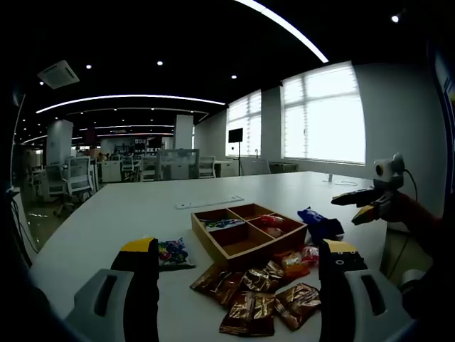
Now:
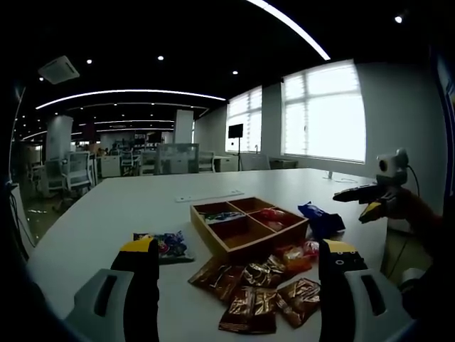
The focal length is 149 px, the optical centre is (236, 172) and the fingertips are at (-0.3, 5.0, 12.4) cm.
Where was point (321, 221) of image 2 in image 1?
[320, 226]
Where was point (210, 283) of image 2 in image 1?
[210, 288]
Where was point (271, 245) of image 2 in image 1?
[270, 251]
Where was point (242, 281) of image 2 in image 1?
[241, 287]
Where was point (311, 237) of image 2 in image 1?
[309, 242]
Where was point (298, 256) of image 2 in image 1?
[296, 261]
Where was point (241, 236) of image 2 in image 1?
[240, 243]
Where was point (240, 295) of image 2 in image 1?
[240, 300]
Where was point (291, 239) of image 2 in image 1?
[289, 245]
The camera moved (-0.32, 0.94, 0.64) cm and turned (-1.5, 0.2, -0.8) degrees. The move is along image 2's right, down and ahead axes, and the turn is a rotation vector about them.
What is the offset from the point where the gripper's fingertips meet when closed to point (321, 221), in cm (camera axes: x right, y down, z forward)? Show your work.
Match in image 1: (320, 226)
Lens distortion: too large to triangulate
Depth by eye ≈ 29.3 cm
Right of the camera ≈ 19.7 cm
Down from the camera ≈ 11.3 cm
From the fingertips = (right, down, depth) - fingertips = (19.7, 11.3, 29.3) - (-0.3, 5.0, 12.4) = (20.0, 6.3, 16.9) cm
Between the fingers? no
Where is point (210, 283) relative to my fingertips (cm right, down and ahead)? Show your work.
Match in image 1: (210, 288)
Lens distortion: too large to triangulate
Depth by eye ≈ 15.8 cm
Right of the camera ≈ -3.6 cm
Down from the camera ≈ 14.9 cm
From the fingertips = (right, down, depth) - fingertips = (-3.6, 14.9, 15.8) - (-0.3, 5.0, 12.4) = (-3.3, 9.9, 3.4) cm
Between the fingers? no
